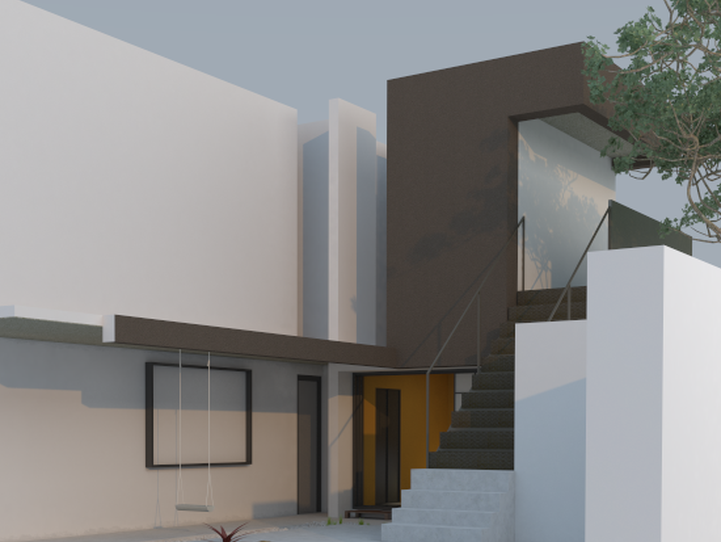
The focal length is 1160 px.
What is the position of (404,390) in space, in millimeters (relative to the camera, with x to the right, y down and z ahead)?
(668, 1794, 17537)

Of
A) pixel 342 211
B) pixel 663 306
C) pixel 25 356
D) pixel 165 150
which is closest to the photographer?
pixel 663 306

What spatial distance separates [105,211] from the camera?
45.2 ft

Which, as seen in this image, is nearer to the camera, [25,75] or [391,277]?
[25,75]

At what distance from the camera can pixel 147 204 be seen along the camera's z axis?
14380 millimetres

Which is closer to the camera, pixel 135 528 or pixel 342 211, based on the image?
pixel 135 528

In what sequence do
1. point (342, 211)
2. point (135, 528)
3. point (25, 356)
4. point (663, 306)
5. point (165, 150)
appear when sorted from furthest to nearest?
point (342, 211)
point (165, 150)
point (135, 528)
point (25, 356)
point (663, 306)

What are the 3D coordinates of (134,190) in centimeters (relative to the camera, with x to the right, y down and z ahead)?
(-271, -94, 1421)

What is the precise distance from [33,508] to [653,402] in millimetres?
7817

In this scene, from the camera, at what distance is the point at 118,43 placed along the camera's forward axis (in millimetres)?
14232

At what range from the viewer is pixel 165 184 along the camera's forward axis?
14688mm

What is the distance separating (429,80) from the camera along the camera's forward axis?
608 inches

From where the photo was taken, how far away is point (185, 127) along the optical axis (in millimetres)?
15095

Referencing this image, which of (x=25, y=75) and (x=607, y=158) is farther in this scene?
(x=607, y=158)

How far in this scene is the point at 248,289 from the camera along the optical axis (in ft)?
52.1

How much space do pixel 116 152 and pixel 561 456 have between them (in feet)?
20.9

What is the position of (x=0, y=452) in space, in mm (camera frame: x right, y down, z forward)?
(-3820, 1896, 12107)

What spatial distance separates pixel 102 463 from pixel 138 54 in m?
4.94

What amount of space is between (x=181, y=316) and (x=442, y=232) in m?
3.48

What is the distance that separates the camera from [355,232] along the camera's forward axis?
16726 mm

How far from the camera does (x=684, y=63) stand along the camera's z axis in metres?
13.8

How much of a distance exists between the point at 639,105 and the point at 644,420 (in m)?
6.51

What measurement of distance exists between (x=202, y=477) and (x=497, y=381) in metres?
4.13
